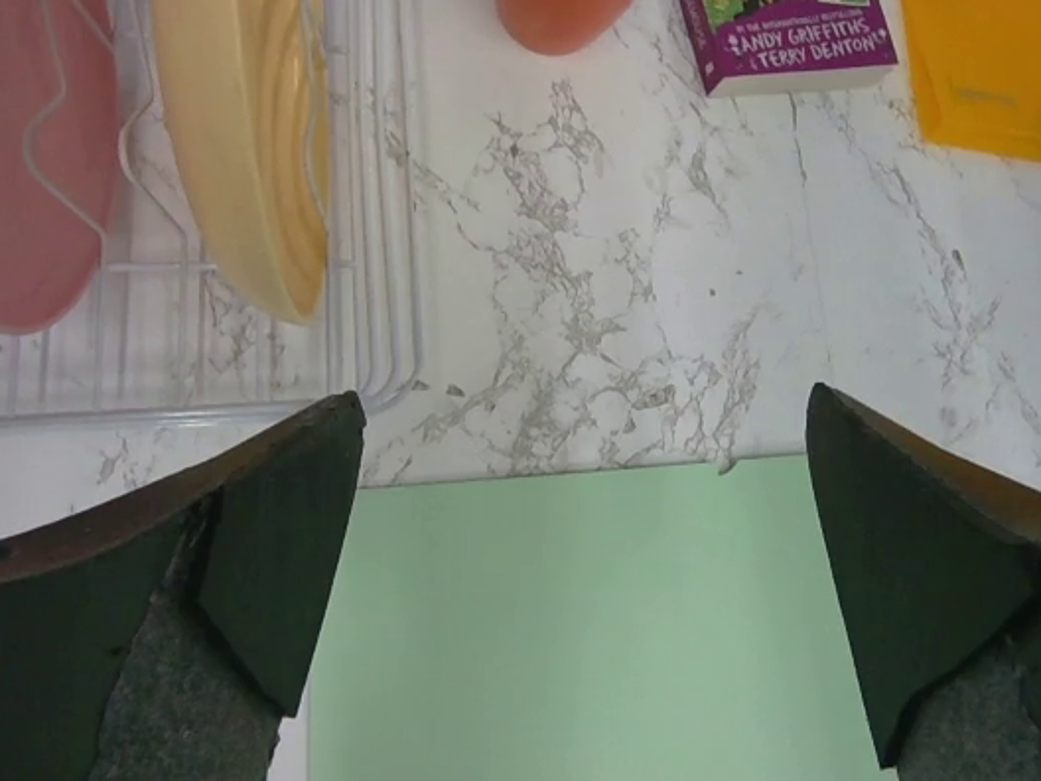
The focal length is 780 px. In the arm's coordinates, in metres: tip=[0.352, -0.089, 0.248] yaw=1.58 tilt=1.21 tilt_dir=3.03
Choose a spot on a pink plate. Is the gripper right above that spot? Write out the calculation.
Pink plate: pixel (16, 93)
Spot straight below the gripper: (433, 494)
Offset right in the image ≈ -0.160 m
Offset up in the image ≈ 0.120 m
Image right, in the arm's axes = (cos(yaw), sin(yaw)) = (cos(1.58), sin(1.58)) = (-0.009, 1.000)
Image up, in the arm's axes = (-sin(yaw), cos(yaw)) = (-1.000, -0.009)
Move = offset right × image right + offset up × image up = -0.160 × (-0.009, 1.000) + 0.120 × (-1.000, -0.009) = (-0.119, -0.161) m
New position = tip + move = (0.352, -0.089) + (-0.119, -0.161) = (0.233, -0.250) m
Distance to move = √((-0.119)² + (-0.161)²) = 0.200 m
Lined up (within 0.02 m)? 0.200 ≥ 0.02, so no
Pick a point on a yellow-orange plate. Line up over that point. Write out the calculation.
Yellow-orange plate: pixel (245, 54)
Spot straight below the gripper: (433, 494)
Offset right in the image ≈ -0.076 m
Offset up in the image ≈ 0.094 m
Image right, in the arm's axes = (cos(yaw), sin(yaw)) = (cos(1.58), sin(1.58)) = (-0.009, 1.000)
Image up, in the arm's axes = (-sin(yaw), cos(yaw)) = (-1.000, -0.009)
Move = offset right × image right + offset up × image up = -0.076 × (-0.009, 1.000) + 0.094 × (-1.000, -0.009) = (-0.093, -0.077) m
New position = tip + move = (0.352, -0.089) + (-0.093, -0.077) = (0.259, -0.166) m
Distance to move = √((-0.093)² + (-0.077)²) = 0.121 m
Lined up before moving (within 0.02 m)? 0.121 ≥ 0.02, so no
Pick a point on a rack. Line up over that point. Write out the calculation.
Rack: pixel (371, 131)
Spot straight below the gripper: (433, 494)
Offset right in the image ≈ -0.043 m
Offset up in the image ≈ 0.180 m
Image right, in the arm's axes = (cos(yaw), sin(yaw)) = (cos(1.58), sin(1.58)) = (-0.009, 1.000)
Image up, in the arm's axes = (-sin(yaw), cos(yaw)) = (-1.000, -0.009)
Move = offset right × image right + offset up × image up = -0.043 × (-0.009, 1.000) + 0.180 × (-1.000, -0.009) = (-0.180, -0.045) m
New position = tip + move = (0.352, -0.089) + (-0.180, -0.045) = (0.172, -0.134) m
Distance to move = √((-0.180)² + (-0.045)²) = 0.186 m
Lined up before moving (within 0.02 m)? 0.186 ≥ 0.02, so no
